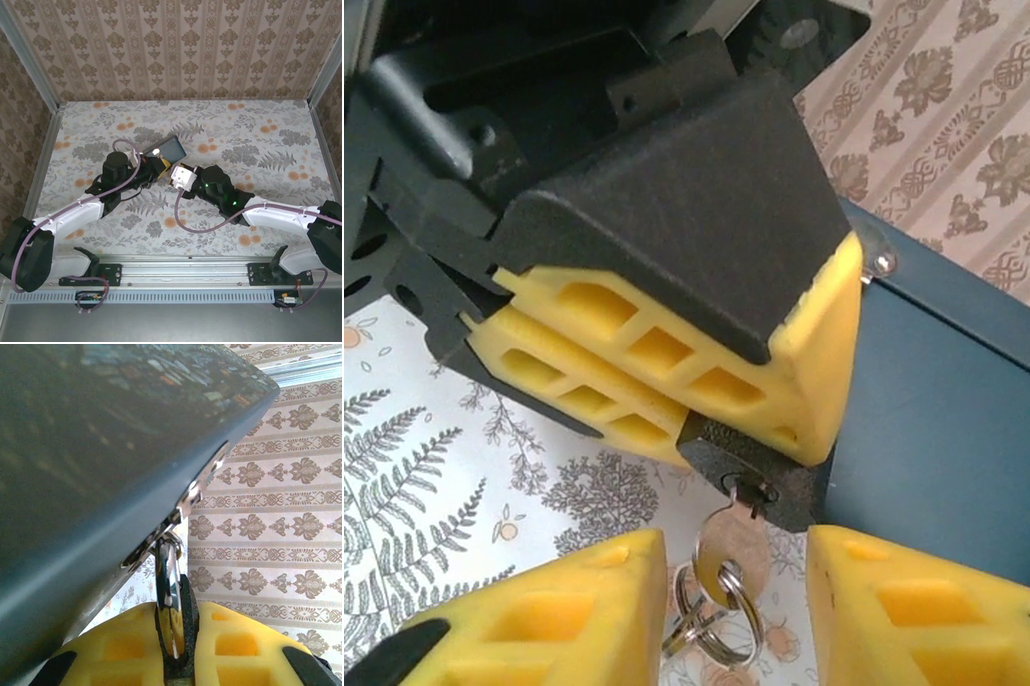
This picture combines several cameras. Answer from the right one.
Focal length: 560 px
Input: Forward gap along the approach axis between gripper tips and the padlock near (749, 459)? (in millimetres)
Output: Estimated 10 millimetres.
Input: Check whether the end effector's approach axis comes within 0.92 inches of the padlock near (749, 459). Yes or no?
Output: yes
